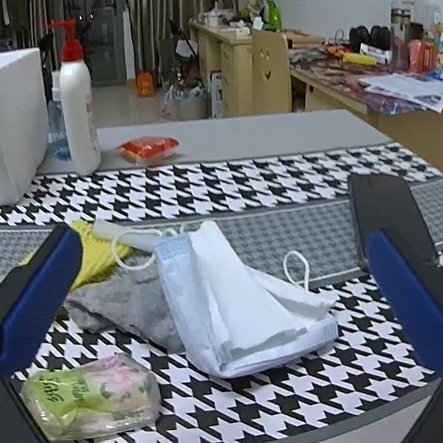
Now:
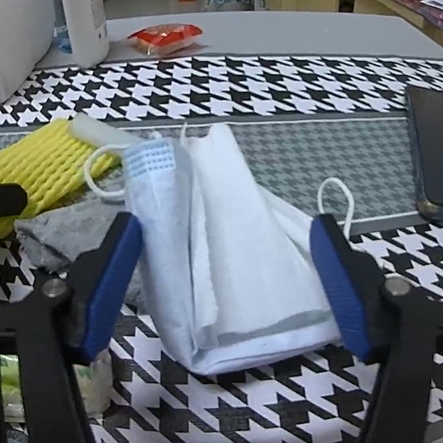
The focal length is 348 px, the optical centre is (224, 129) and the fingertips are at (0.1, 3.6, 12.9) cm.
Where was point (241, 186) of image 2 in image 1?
[229, 262]
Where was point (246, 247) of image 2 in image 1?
[238, 297]
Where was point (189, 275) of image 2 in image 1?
[208, 316]
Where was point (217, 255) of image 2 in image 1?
[221, 303]
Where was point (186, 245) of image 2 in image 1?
[203, 299]
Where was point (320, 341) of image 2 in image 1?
[298, 351]
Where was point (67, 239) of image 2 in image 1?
[109, 307]
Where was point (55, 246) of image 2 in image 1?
[102, 313]
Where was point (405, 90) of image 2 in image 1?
[348, 178]
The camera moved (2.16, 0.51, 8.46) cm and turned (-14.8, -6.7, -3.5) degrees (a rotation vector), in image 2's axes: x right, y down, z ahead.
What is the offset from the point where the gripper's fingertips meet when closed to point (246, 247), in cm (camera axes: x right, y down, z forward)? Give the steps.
Same point in image 1: (238, 297)
Lens distortion: too large to triangulate
Depth ≈ 13.0 cm
Right of the camera ≈ 0.9 cm
Down from the camera ≈ 4.6 cm
From the fingertips = (right, down, depth) - fingertips = (0.9, 4.6, 13.0) - (0.1, 3.6, 12.9) = (0.8, 1.0, 0.1) cm
Between the fingers? yes
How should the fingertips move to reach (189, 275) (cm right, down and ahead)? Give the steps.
Same point in image 1: (208, 316)
Lens distortion: too large to triangulate
Depth ≈ 11.1 cm
Right of the camera ≈ -1.2 cm
Down from the camera ≈ 5.0 cm
From the fingertips = (right, down, depth) - fingertips = (-1.2, 5.0, 11.1) - (0.1, 3.6, 12.9) = (-1.3, 1.4, -1.8) cm
Between the fingers? yes
